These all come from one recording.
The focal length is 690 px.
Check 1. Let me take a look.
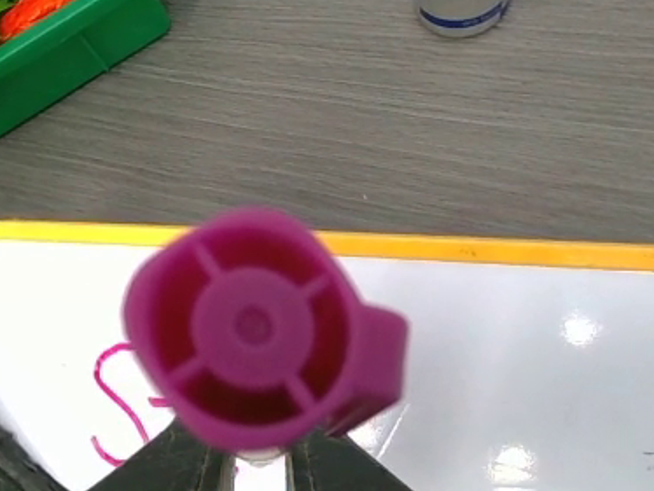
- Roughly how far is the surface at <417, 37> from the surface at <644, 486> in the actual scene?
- approx. 0.30 m
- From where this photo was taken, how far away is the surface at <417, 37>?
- approx. 0.41 m
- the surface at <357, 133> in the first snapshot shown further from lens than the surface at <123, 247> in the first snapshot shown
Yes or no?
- yes
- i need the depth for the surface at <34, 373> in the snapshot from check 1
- approx. 0.21 m
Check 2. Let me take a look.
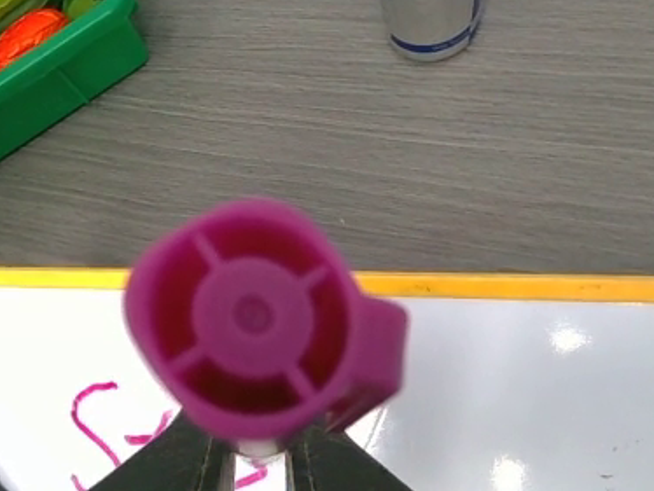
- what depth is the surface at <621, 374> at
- approx. 0.17 m
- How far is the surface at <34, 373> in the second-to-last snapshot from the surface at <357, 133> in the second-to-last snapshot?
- approx. 0.24 m
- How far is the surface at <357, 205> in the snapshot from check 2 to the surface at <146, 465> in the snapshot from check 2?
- approx. 0.30 m
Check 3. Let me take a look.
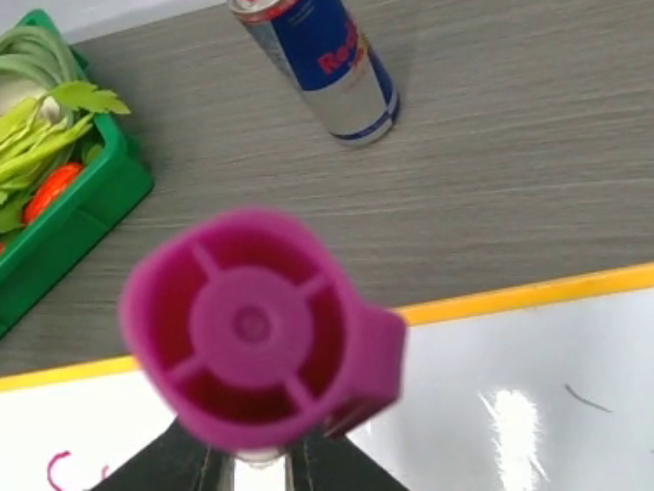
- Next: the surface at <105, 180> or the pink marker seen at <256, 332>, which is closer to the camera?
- the pink marker seen at <256, 332>
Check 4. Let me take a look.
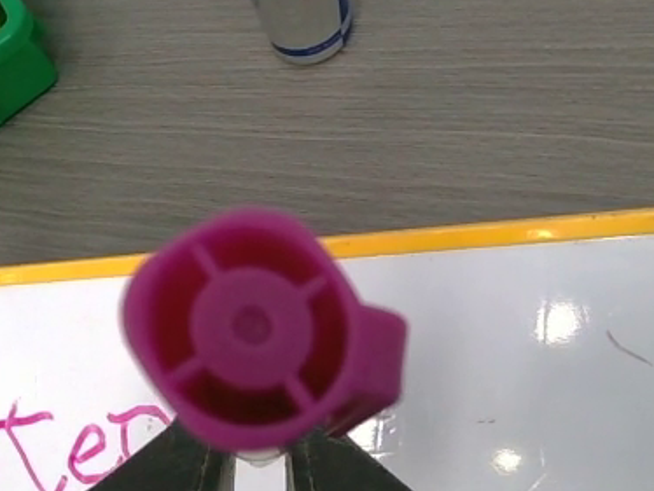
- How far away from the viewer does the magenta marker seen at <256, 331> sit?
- approx. 0.07 m
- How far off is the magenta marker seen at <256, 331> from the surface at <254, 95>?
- approx. 0.37 m
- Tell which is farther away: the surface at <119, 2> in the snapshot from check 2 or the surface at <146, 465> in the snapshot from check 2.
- the surface at <119, 2> in the snapshot from check 2
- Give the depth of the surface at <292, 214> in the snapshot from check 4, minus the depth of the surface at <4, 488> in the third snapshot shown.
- 0.11 m
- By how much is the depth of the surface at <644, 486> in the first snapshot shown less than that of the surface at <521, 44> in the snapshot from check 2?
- 0.23 m
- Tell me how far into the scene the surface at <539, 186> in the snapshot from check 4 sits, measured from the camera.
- approx. 0.36 m
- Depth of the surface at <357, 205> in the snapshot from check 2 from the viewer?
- approx. 0.38 m
